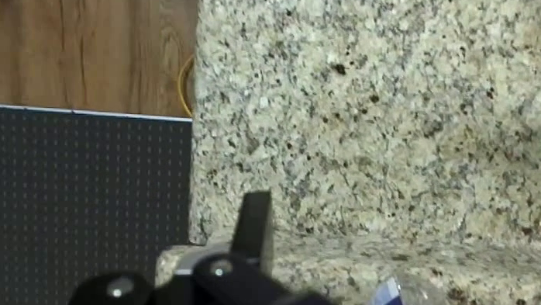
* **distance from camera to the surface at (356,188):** 53.5 cm
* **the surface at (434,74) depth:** 51.1 cm
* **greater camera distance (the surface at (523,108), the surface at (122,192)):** the surface at (122,192)
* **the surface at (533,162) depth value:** 51.6 cm
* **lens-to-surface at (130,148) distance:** 142.5 cm
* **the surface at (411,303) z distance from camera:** 37.2 cm
